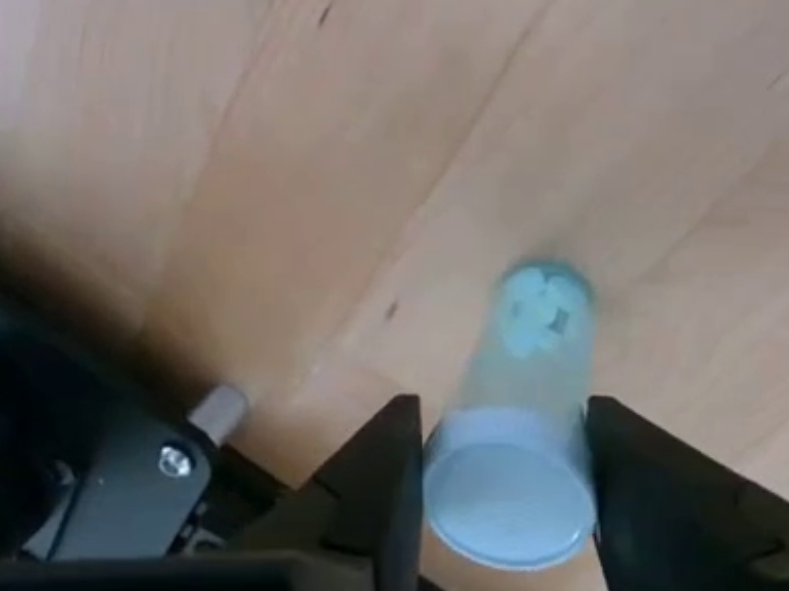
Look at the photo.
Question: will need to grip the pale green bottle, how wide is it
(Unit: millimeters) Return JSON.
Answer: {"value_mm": 22}

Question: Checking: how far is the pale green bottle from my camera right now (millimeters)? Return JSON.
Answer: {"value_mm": 92}

